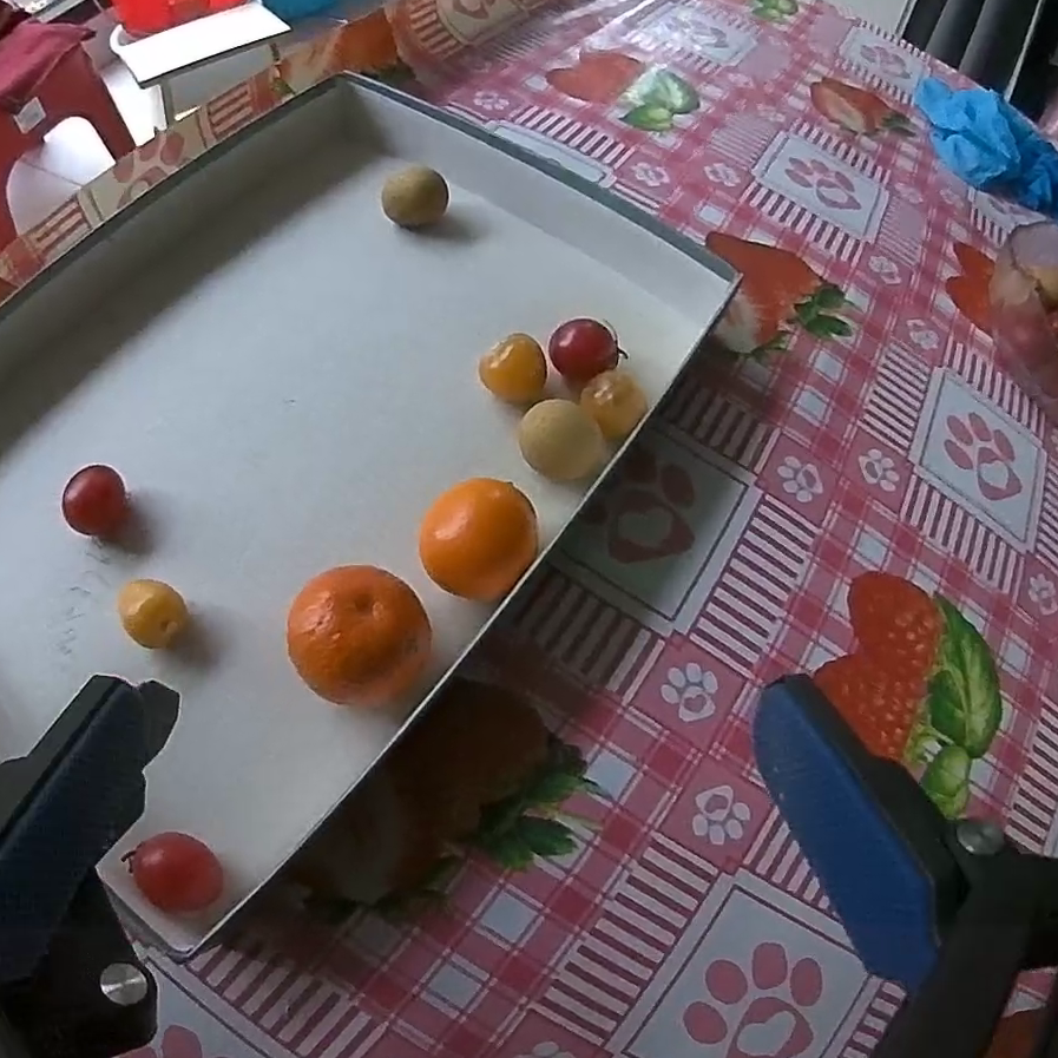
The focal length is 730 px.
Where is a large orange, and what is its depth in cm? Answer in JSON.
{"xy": [481, 525], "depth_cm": 18.0}
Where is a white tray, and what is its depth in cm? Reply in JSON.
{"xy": [265, 355], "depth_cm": 23.2}
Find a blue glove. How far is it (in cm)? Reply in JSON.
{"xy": [986, 142], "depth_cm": 32.2}
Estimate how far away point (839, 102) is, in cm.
35.4
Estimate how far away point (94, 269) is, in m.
0.230
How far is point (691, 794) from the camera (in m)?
0.176
